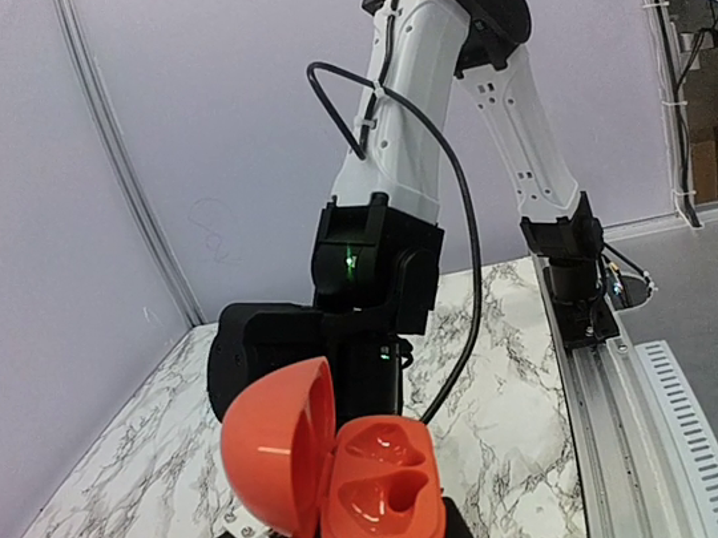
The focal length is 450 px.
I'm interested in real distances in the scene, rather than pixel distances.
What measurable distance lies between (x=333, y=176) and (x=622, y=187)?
1.641ft

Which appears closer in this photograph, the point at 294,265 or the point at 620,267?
the point at 620,267

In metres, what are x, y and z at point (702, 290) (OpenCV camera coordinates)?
(0.436, 0.024, 0.454)

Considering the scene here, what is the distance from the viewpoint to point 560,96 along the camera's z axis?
2.030 ft

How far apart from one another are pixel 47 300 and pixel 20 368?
130 mm

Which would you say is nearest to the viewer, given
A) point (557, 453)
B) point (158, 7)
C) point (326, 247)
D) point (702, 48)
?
point (326, 247)

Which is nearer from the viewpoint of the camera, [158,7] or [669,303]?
[669,303]

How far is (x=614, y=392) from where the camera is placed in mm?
381

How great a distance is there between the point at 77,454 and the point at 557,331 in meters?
0.766

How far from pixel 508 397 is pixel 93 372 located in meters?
0.691

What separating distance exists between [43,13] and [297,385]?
1036mm

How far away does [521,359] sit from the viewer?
18.75 inches

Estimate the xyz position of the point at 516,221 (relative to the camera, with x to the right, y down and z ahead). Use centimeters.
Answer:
(26.8, -8.3, 73.1)

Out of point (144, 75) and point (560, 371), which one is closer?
point (560, 371)

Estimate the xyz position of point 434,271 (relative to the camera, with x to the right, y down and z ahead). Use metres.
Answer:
(0.047, 0.002, 0.276)

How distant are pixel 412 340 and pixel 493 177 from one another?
0.312 m

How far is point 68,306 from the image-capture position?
0.683 m

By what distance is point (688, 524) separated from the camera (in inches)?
9.04

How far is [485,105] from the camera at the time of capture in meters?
0.393

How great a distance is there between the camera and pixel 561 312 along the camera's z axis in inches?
20.18

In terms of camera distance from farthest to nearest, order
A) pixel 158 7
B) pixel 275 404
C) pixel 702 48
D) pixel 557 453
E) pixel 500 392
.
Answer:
pixel 158 7 → pixel 702 48 → pixel 500 392 → pixel 557 453 → pixel 275 404

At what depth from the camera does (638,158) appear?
2.040ft

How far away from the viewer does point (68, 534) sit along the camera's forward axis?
0.431 m
